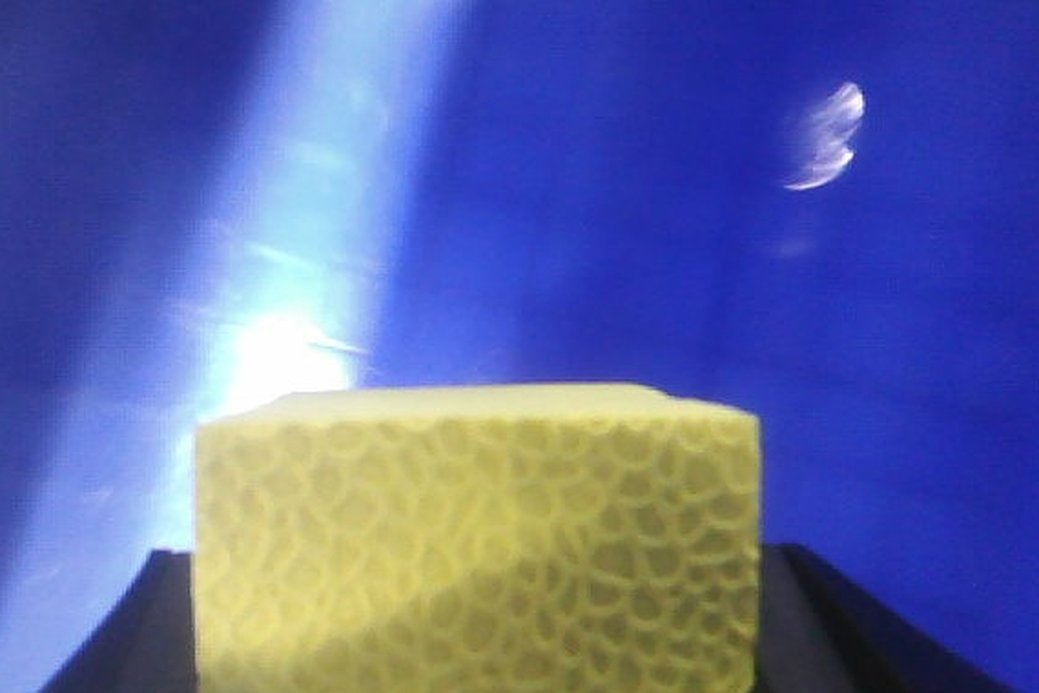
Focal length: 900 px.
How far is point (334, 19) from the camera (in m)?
0.291
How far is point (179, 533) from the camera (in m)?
0.266
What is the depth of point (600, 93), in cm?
28.2
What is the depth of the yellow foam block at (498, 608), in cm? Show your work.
Physical span ~ 5.4 cm
Edges: (195, 608), (755, 608)
Span in pixels = 755 - 195 = 560 px
Distance from the camera = focal length * physical span / span in pixels = 900 * 5.4 / 560 = 8.7 cm
